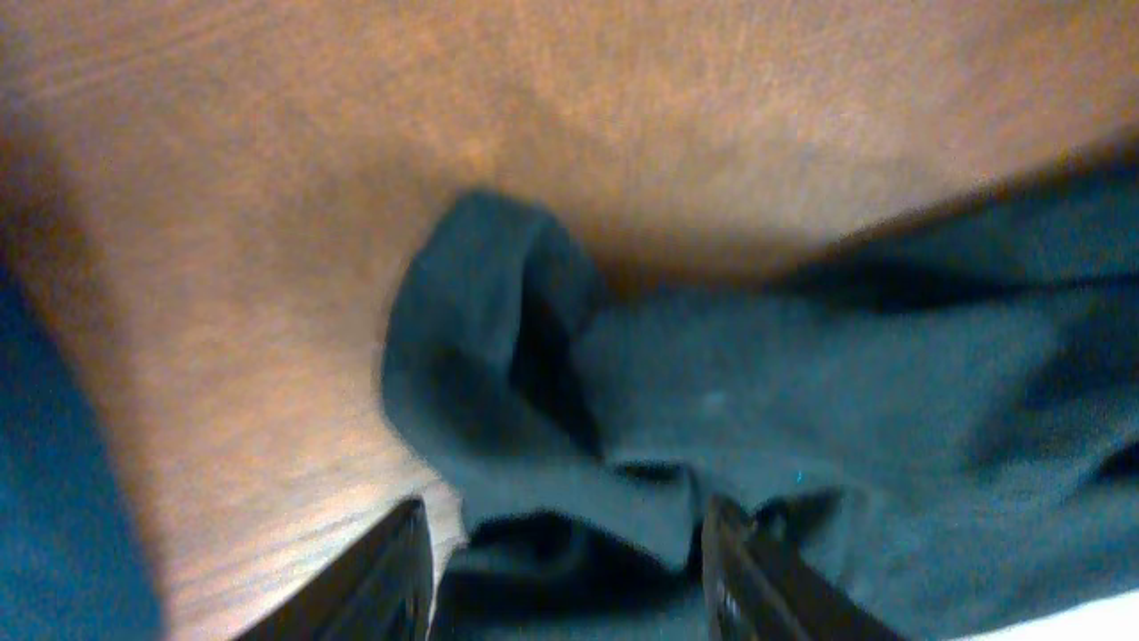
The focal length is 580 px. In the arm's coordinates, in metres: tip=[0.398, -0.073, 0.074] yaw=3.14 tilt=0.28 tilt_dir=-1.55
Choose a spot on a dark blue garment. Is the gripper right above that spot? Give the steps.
Dark blue garment: at (77, 593)
Spot straight below the gripper: (570, 381)
Error right in the image ≈ -0.140 m
Error up in the image ≈ -0.056 m
Image right, in the arm's axes = (cos(yaw), sin(yaw)) = (cos(3.14), sin(3.14)) = (-1.000, 0.002)
Image up, in the arm's axes = (-sin(yaw), cos(yaw)) = (-0.002, -1.000)
Move = error right · image right + error up · image up = -0.140 · (-1.000, 0.002) + (-0.056) · (-0.002, -1.000) = (0.140, 0.056) m
New position = tip + move = (0.398, -0.073) + (0.140, 0.056) = (0.538, -0.017) m
Length of the move = √(0.140² + 0.056²) = 0.151 m
Lined up (within 0.02 m)? 0.151 ≥ 0.02, so no
